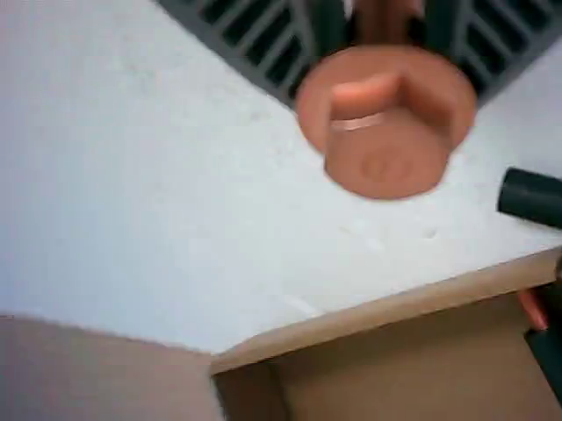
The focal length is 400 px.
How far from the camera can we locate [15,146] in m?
0.258

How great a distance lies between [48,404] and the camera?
9.51 inches

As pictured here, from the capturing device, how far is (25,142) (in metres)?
0.260

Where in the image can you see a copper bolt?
(386, 123)

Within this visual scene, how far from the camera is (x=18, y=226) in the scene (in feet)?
0.830
